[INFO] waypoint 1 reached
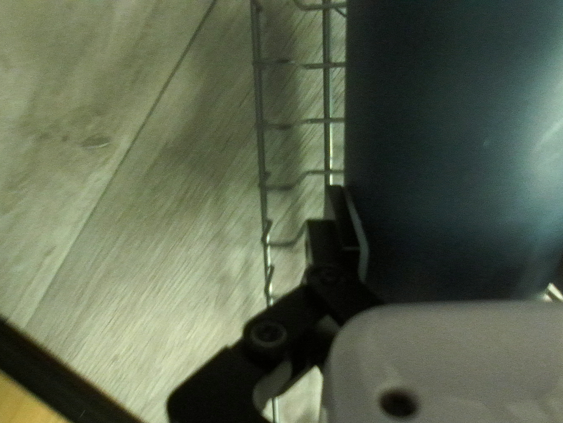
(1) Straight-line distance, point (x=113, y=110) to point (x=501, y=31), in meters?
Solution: approx. 0.207 metres
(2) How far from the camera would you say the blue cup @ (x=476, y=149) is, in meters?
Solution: approx. 0.095 metres
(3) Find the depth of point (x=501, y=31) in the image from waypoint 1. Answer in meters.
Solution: approx. 0.082 metres
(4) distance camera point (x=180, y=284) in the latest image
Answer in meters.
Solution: approx. 0.260 metres
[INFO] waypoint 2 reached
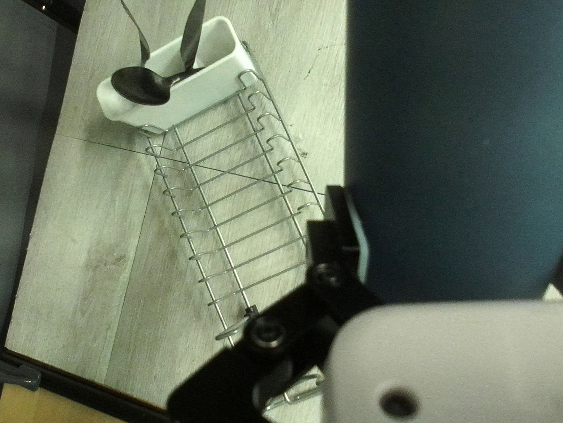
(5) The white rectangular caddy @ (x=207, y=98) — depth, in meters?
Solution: approx. 0.476 metres
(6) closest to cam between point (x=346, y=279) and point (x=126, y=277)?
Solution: point (x=346, y=279)
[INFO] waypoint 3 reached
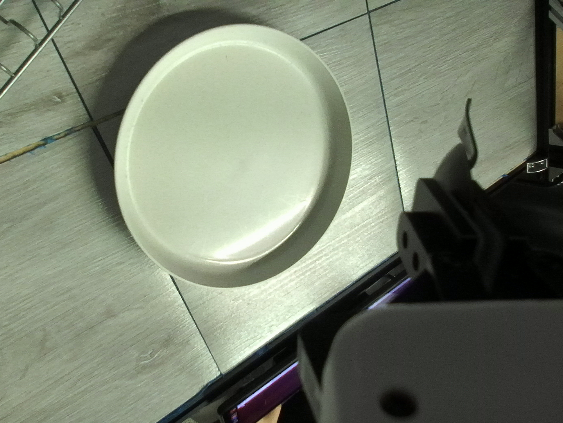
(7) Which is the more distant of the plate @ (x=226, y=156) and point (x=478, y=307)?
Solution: the plate @ (x=226, y=156)
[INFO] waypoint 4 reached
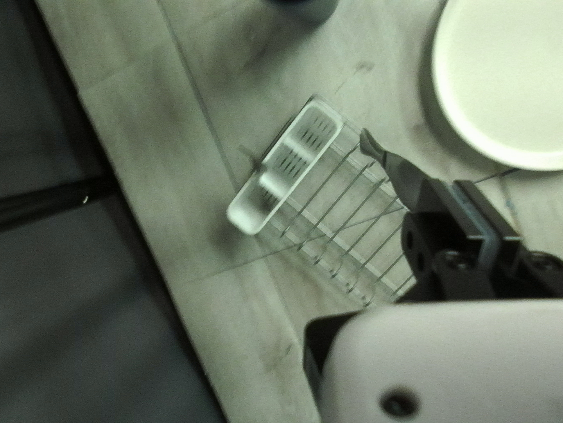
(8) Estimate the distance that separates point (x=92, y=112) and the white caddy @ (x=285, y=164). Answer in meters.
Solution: approx. 0.321 metres
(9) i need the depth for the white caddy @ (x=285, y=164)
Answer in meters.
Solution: approx. 0.451 metres
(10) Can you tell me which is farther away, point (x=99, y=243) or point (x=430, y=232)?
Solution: point (x=99, y=243)
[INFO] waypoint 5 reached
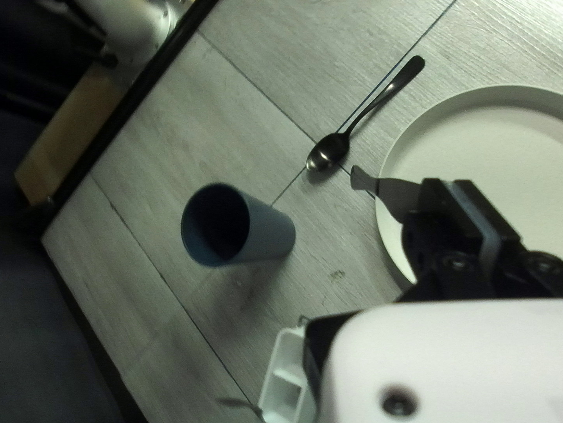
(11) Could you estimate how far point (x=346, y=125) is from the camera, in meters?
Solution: approx. 0.560 metres
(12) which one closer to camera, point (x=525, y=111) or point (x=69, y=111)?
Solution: point (x=525, y=111)
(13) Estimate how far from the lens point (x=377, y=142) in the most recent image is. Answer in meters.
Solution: approx. 0.540 metres
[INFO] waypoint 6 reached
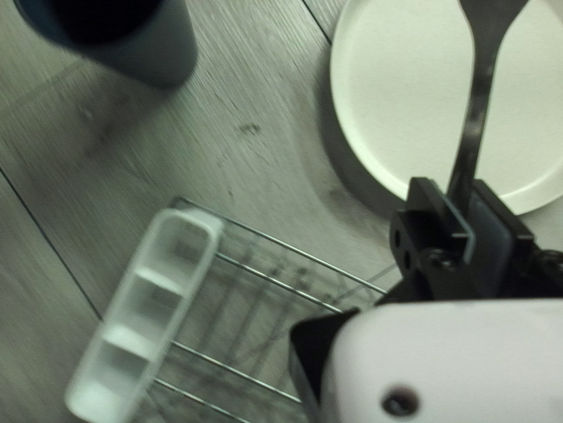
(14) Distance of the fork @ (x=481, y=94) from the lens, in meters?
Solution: approx. 0.167 metres
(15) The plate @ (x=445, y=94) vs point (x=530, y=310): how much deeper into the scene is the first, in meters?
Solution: approx. 0.295 metres
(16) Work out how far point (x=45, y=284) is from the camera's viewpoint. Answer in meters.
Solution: approx. 0.386 metres
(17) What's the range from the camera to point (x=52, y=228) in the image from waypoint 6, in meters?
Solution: approx. 0.383 metres
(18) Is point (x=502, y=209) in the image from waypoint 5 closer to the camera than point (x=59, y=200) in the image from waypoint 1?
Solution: no
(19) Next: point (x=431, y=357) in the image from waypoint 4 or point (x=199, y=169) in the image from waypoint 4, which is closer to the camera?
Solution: point (x=431, y=357) in the image from waypoint 4
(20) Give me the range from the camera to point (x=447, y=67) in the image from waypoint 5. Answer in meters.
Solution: approx. 0.514 metres
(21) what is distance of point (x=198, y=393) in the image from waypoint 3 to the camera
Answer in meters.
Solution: approx. 0.472 metres
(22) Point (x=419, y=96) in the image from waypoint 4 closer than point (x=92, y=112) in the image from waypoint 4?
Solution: yes
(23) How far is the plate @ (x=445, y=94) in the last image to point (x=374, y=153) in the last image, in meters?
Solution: approx. 0.081 metres
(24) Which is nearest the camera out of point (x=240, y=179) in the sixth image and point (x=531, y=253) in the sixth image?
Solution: point (x=531, y=253) in the sixth image
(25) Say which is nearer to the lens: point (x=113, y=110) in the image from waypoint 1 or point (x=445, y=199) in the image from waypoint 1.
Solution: point (x=445, y=199) in the image from waypoint 1
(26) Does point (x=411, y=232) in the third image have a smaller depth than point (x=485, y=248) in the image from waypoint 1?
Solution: no
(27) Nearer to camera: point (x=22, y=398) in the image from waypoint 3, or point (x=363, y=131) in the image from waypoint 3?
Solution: point (x=22, y=398) in the image from waypoint 3
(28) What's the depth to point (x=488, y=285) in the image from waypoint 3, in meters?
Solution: approx. 0.123 metres
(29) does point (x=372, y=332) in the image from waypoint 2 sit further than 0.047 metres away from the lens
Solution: yes
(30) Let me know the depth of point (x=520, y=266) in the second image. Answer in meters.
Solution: approx. 0.117 metres
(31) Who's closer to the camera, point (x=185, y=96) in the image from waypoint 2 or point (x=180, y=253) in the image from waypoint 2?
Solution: point (x=185, y=96) in the image from waypoint 2
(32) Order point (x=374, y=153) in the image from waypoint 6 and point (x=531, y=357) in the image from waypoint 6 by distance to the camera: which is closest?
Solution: point (x=531, y=357) in the image from waypoint 6
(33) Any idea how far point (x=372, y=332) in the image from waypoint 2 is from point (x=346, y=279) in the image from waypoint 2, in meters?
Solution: approx. 0.032 metres
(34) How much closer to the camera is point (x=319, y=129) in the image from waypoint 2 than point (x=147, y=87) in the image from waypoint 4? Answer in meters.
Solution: 0.083 metres
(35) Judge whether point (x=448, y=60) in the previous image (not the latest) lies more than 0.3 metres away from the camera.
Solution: yes
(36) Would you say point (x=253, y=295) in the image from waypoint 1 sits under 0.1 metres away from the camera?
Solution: no
